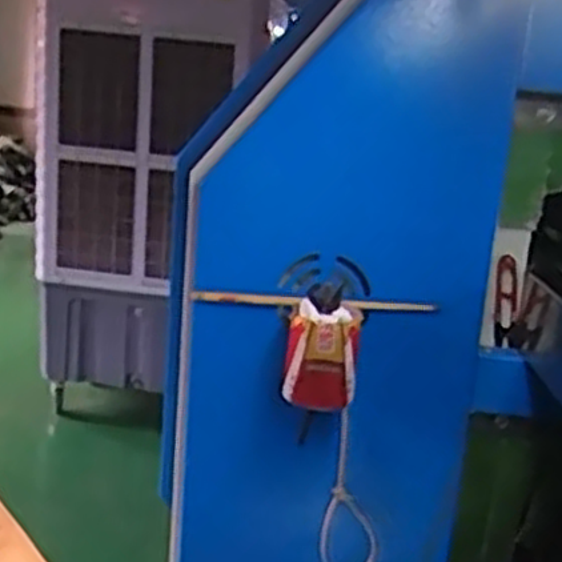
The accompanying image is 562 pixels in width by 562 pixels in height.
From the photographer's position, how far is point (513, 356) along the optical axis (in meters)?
0.875

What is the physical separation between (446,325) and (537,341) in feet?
0.290

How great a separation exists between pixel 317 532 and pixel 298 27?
51.5 cm

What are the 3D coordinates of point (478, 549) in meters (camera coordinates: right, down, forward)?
(0.214, 0.290, 0.971)

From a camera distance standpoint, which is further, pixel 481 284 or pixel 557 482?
pixel 557 482

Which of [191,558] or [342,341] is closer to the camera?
[342,341]

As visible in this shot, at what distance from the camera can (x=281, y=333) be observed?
89.3cm

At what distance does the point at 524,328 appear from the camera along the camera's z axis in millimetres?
901

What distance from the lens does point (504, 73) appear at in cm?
86.5

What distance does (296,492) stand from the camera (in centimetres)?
92.1

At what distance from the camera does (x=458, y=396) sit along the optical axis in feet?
2.951

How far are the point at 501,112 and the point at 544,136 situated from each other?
0.151 ft

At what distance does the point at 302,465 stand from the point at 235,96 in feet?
1.316

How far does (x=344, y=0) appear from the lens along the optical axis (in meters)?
0.894

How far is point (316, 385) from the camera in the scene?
822 millimetres

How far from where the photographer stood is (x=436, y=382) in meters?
0.908

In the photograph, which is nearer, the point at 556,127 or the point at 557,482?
the point at 556,127

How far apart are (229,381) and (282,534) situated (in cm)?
16.9

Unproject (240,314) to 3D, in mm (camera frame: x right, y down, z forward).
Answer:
(-40, 33, 902)

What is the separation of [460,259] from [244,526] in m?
0.353

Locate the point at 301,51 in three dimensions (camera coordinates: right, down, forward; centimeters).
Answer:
(2.1, -22.5, 93.0)
